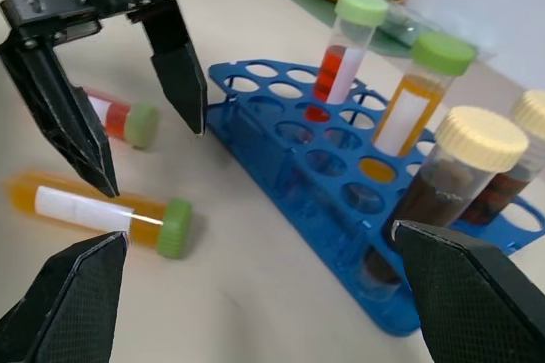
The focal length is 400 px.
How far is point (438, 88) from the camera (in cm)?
24.2
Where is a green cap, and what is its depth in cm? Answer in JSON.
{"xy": [441, 53], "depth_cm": 22.9}
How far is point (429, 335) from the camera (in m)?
0.085
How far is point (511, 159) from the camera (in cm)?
16.5
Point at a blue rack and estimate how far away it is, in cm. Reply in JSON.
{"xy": [303, 161], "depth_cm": 25.0}
